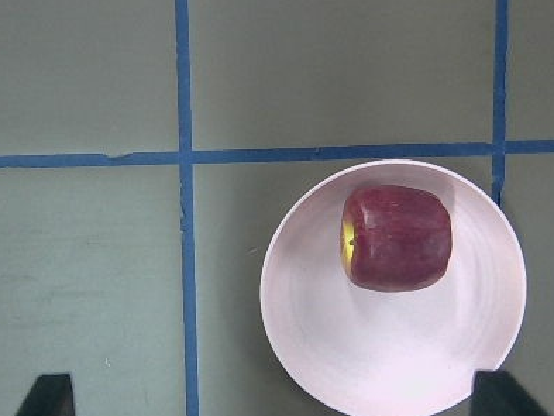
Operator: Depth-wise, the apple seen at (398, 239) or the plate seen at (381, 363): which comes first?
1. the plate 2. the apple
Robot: 2
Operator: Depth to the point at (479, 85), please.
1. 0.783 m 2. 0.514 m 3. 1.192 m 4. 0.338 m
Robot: 2
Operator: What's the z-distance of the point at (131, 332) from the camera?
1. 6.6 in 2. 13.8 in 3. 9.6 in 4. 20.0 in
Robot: 4
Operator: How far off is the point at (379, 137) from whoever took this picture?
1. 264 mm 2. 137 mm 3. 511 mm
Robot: 3
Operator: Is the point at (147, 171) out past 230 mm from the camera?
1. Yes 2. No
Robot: 1
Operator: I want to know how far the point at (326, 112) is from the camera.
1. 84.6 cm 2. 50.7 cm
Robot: 2
